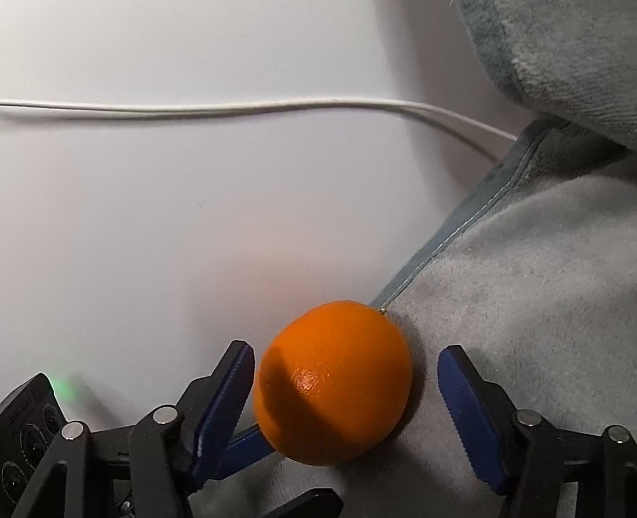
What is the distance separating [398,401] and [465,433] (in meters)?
0.04

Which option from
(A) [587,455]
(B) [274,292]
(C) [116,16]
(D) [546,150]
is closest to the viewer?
(A) [587,455]

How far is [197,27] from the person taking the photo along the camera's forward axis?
3.20 inches

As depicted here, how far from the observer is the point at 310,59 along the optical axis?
9.6cm

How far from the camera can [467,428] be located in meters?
0.07

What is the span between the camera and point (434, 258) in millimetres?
140

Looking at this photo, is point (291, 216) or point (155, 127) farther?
point (291, 216)

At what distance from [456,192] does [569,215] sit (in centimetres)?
5.2

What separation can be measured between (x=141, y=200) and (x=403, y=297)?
0.11 m

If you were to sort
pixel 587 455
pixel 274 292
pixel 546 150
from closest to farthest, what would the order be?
pixel 587 455 < pixel 546 150 < pixel 274 292

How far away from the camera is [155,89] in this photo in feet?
0.29

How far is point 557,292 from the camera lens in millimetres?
91

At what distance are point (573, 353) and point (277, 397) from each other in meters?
0.10

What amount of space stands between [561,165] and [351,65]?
0.08 m

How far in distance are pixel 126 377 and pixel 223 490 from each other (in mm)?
89

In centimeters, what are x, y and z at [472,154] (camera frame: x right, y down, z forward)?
(6.4, -4.4, 12.6)

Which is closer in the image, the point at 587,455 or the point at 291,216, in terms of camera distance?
the point at 587,455

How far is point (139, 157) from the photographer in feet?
0.32

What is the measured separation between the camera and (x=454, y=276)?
0.13 metres

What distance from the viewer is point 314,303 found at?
149 millimetres

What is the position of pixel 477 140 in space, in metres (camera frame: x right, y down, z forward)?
(0.064, -0.049, 0.121)

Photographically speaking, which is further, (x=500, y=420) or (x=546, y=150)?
(x=546, y=150)

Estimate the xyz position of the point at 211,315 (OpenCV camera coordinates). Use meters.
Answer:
(-0.046, 0.024, 0.138)
